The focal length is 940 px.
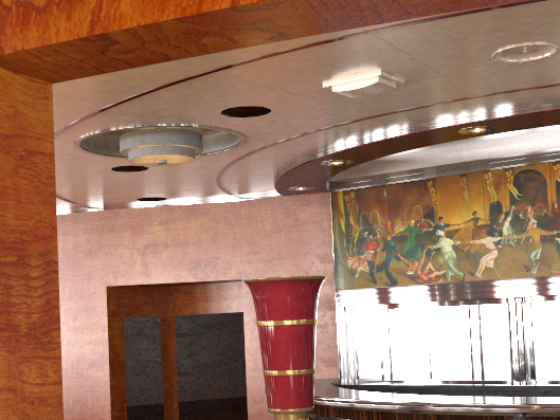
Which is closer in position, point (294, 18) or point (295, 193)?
point (294, 18)

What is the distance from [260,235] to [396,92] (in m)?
5.70

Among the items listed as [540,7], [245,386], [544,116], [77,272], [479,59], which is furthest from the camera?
[245,386]

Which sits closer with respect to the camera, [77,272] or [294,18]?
[294,18]

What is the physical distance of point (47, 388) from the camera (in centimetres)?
226

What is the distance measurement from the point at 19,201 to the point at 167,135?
655 cm

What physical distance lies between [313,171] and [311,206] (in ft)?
6.11

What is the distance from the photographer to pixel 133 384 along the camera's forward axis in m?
22.6

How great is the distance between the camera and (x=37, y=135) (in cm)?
233

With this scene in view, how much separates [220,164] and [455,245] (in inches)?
126

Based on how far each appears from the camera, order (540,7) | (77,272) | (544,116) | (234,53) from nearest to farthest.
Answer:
1. (540,7)
2. (234,53)
3. (544,116)
4. (77,272)

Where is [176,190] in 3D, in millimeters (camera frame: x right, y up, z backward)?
(-1364, 247, -12336)

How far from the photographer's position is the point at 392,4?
1950mm

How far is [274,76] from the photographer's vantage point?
6917 mm

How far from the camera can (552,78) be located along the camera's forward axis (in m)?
7.41

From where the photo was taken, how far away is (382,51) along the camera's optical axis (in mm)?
6417

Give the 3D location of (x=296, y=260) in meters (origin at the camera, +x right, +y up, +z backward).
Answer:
(0.23, -0.69, -12.71)

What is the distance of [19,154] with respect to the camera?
2.27 metres

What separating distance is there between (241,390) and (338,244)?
12.2m

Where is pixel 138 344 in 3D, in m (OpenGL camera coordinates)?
(-3.49, -3.30, -22.78)

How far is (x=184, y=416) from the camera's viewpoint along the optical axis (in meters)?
19.3

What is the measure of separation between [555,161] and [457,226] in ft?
4.61
